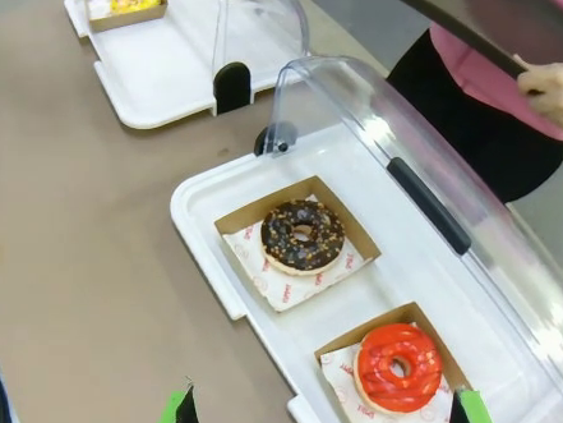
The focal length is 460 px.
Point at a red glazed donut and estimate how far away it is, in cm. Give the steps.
Position in the image: (395, 345)
Opposite edges: (397, 323), (397, 412)
Size in the image = 412 - 323 = 89 px
True size ~ 9.0 cm
Distance = focal length * true size / size in the image = 460 * 9.0 / 89 = 46.5 cm
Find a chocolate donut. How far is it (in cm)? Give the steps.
Position in the image: (301, 231)
Opposite edges: (261, 237), (344, 237)
Size in the image = 344 - 261 = 83 px
True size ~ 9.2 cm
Distance = focal length * true size / size in the image = 460 * 9.2 / 83 = 51.0 cm
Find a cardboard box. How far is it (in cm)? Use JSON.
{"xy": [114, 21], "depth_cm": 65.6}
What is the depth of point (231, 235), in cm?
52.1
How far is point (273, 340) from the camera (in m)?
0.465
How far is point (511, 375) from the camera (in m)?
0.503
